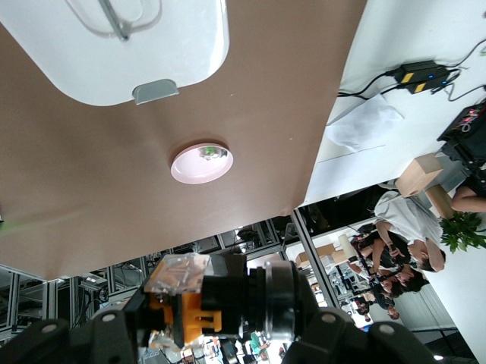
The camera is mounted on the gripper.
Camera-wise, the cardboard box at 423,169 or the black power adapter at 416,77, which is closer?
black power adapter
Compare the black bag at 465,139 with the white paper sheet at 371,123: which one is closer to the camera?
white paper sheet
